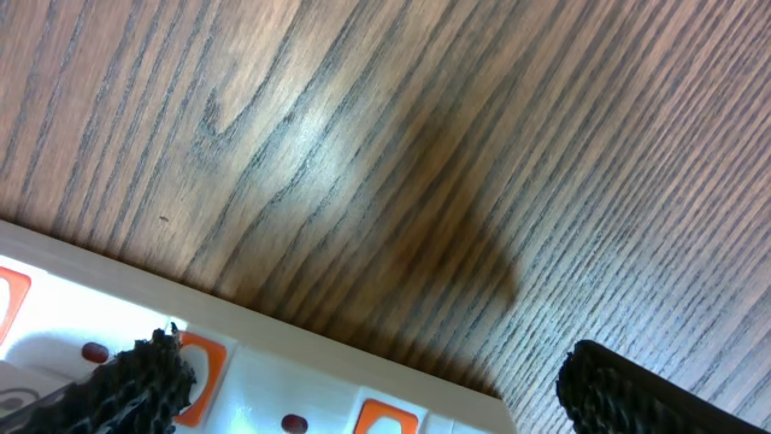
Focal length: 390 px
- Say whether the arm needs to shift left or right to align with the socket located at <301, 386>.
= left
